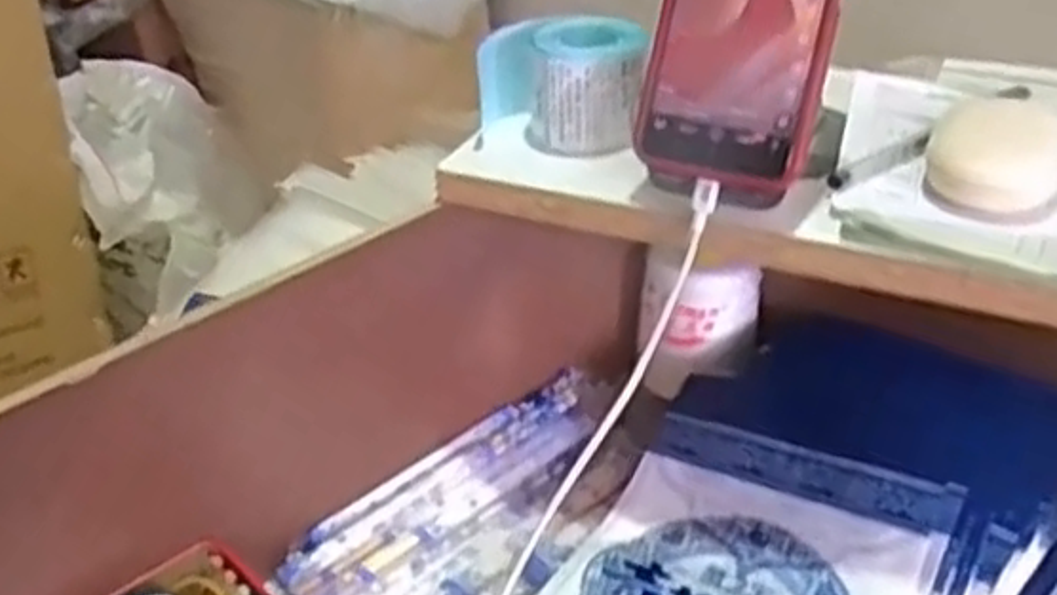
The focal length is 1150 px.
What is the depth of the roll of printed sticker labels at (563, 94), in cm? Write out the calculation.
Endpoints: (478, 85), (640, 85)
Actual span ≈ 8.7 cm
Span in pixels = 640 - 478 = 162 px
Distance from the camera = focal length * actual span / span in pixels = 1150 * 8.7 / 162 = 61.8 cm
